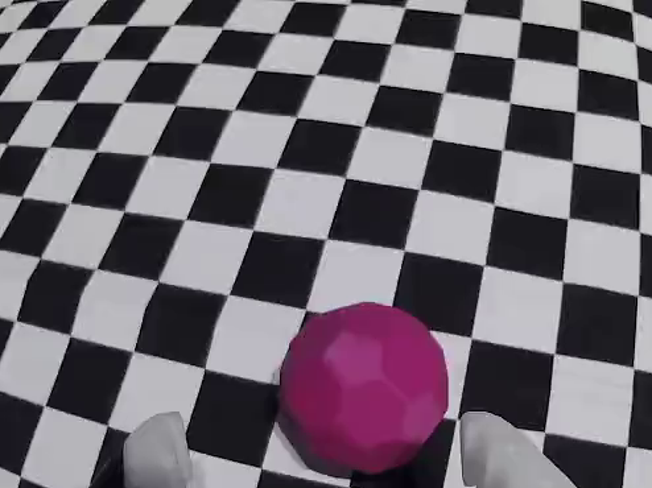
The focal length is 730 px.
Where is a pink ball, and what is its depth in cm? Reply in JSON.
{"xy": [364, 376], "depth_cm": 13.2}
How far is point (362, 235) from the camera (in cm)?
18.5
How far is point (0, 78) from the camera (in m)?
0.226
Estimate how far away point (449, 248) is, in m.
0.182
